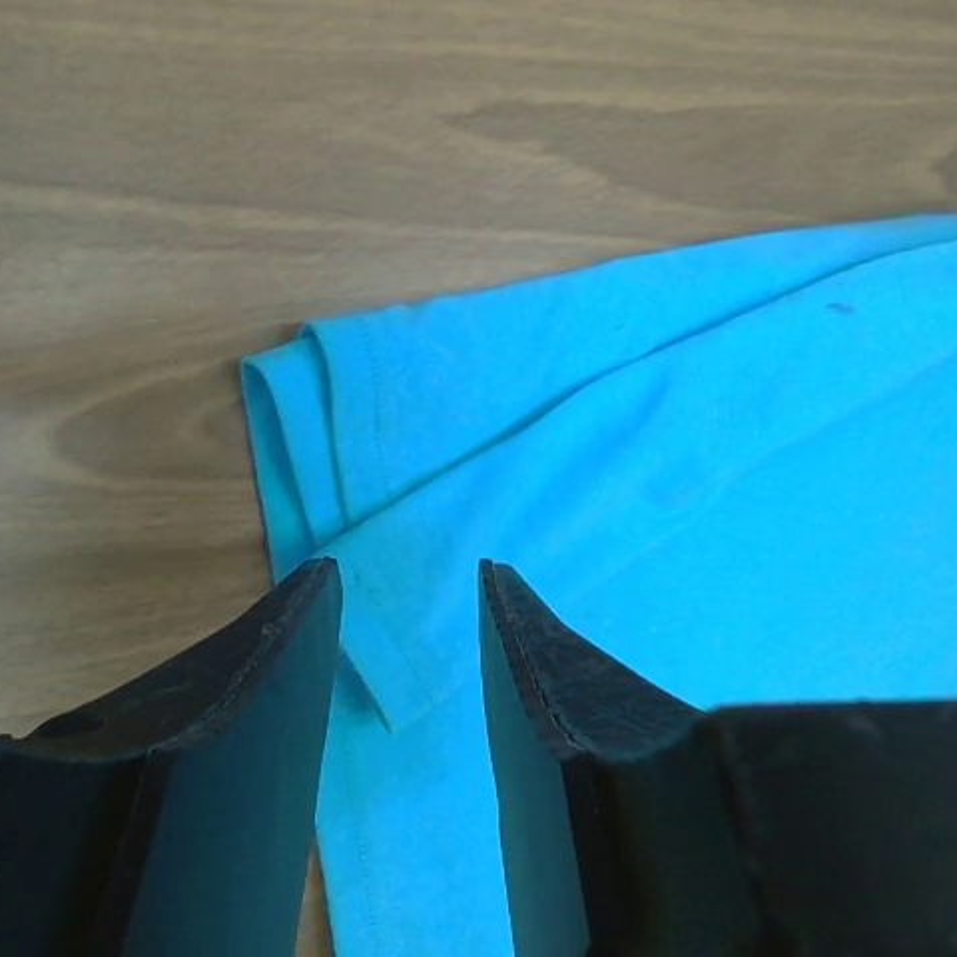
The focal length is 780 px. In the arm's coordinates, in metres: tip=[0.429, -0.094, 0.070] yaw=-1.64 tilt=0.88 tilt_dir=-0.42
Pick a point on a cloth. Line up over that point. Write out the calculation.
Cloth: pixel (772, 459)
Spot straight below the gripper: (334, 538)
Offset right in the image ≈ 0.150 m
Offset up in the image ≈ 0.016 m
Image right, in the arm's axes = (cos(yaw), sin(yaw)) = (cos(-1.64), sin(-1.64)) = (-0.069, -0.998)
Image up, in the arm's axes = (-sin(yaw), cos(yaw)) = (0.998, -0.069)
Move = offset right * image right + offset up * image up = 0.150 * (-0.069, -0.998) + 0.016 * (0.998, -0.069) = (0.006, -0.151) m
Target = tip + move = (0.429, -0.094) + (0.006, -0.151) = (0.435, -0.245) m
Length of the move = sqrt(0.006^2 + (-0.151)^2) = 0.151 m
Lined up before moving (within 0.02 m)? 0.151 >= 0.02, so no
